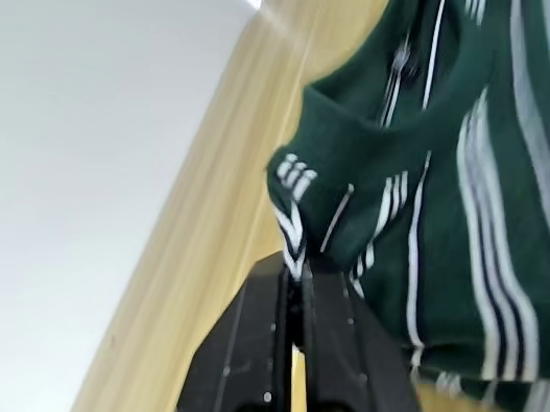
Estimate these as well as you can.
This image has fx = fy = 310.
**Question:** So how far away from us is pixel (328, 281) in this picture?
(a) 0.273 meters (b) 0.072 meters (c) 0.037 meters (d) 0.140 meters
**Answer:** b

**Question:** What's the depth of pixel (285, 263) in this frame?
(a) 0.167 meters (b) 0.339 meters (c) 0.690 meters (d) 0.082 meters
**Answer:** d

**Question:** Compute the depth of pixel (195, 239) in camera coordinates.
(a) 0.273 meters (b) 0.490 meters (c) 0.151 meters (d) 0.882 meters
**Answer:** b

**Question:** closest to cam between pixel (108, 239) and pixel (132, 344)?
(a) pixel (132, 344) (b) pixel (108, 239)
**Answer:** a

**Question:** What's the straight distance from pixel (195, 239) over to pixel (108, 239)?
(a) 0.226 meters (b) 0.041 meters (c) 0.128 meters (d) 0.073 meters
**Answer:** a

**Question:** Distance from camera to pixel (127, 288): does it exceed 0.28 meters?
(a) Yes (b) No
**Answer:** a

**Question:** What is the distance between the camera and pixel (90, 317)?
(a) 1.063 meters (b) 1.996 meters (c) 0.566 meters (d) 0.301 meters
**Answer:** c

